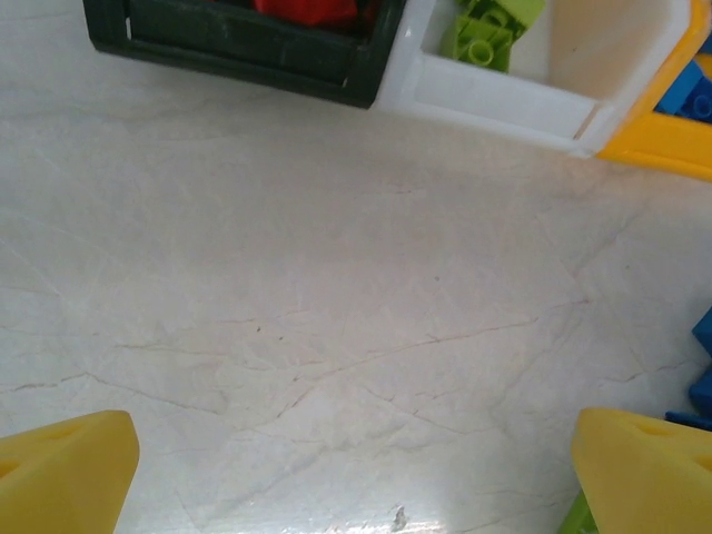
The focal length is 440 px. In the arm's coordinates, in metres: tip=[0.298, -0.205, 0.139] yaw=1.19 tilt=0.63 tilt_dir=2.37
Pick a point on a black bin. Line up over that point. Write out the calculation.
Black bin: pixel (226, 39)
Spot straight below the gripper: (283, 372)
Offset right in the picture ≈ -0.030 m
Offset up in the picture ≈ 0.139 m
Picture right, in the arm's axes = (cos(yaw), sin(yaw)) = (cos(1.19), sin(1.19)) = (0.372, 0.928)
Picture up, in the arm's axes = (-sin(yaw), cos(yaw)) = (-0.928, 0.372)
Move = offset right · picture right + offset up · picture up = -0.030 · (0.372, 0.928) + 0.139 · (-0.928, 0.372) = (-0.140, 0.024) m
New position = tip + move = (0.298, -0.205) + (-0.140, 0.024) = (0.158, -0.181) m
Distance to move = √((-0.140)² + 0.024²) = 0.142 m
Lined up before the move (within 0.02 m)? 0.142 ≥ 0.02, so no
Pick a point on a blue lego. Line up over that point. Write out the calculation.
Blue lego: pixel (691, 77)
Spot straight below the gripper: (283, 372)
Offset right in the picture ≈ 0.217 m
Offset up in the picture ≈ 0.156 m
Picture right, in the arm's axes = (cos(yaw), sin(yaw)) = (cos(1.19), sin(1.19)) = (0.372, 0.928)
Picture up, in the arm's axes = (-sin(yaw), cos(yaw)) = (-0.928, 0.372)
Move = offset right · picture right + offset up · picture up = 0.217 · (0.372, 0.928) + 0.156 · (-0.928, 0.372) = (-0.064, 0.259) m
New position = tip + move = (0.298, -0.205) + (-0.064, 0.259) = (0.234, 0.054) m
Distance to move = √((-0.064)² + 0.259²) = 0.267 m
Lined up before the move (within 0.02 m)? 0.267 ≥ 0.02, so no
